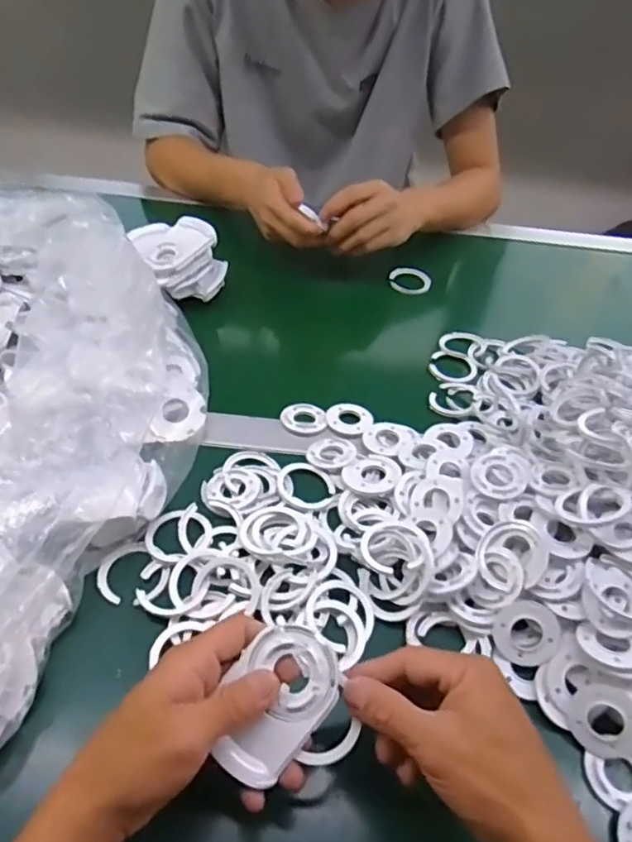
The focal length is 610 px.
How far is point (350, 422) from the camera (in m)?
0.58
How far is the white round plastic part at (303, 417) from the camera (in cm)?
58.5
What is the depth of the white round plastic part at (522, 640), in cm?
42.8
